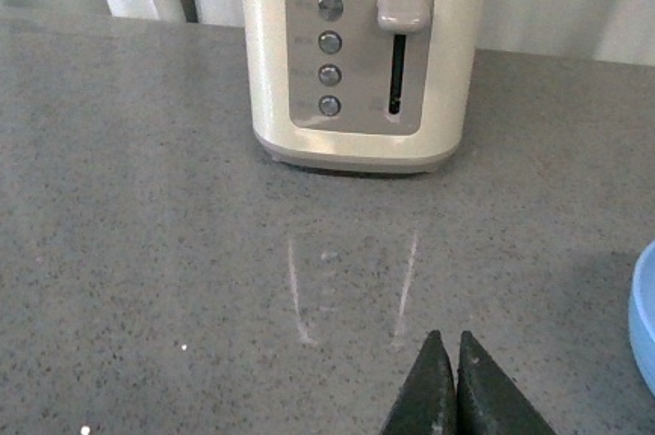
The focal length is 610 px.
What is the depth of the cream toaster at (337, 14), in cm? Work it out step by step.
Real span ≈ 14.4 cm
Edge pixels: (244, 14), (480, 14)
Apparent span = 480 − 244 = 236 px
Depth = focal length × real span / apparent span = 610 × 14.4 / 236 = 37.2 cm
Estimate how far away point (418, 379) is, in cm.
8.4
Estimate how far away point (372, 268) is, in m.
0.38
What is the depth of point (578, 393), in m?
0.30
